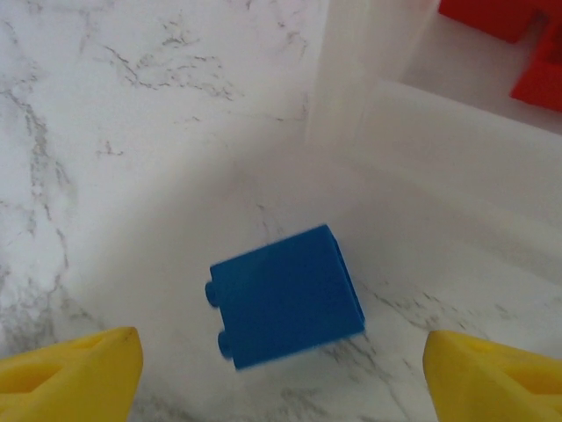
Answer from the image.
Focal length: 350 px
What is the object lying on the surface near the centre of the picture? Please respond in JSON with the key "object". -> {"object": "blue toy building brick"}
Which is the closer of the two, the spot at 338,88 or point 68,179? -> the spot at 338,88
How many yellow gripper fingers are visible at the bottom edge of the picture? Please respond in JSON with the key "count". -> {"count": 2}
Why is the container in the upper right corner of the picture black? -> The container in the upper right corner is not black; it is white and somewhat translucent.
Point 464,246 is how far from the camera? No need to be exact. Don't use digits. -> twelve centimetres
Which is nearer to the camera, would you say: point 361,108 or point 215,63? -> point 361,108
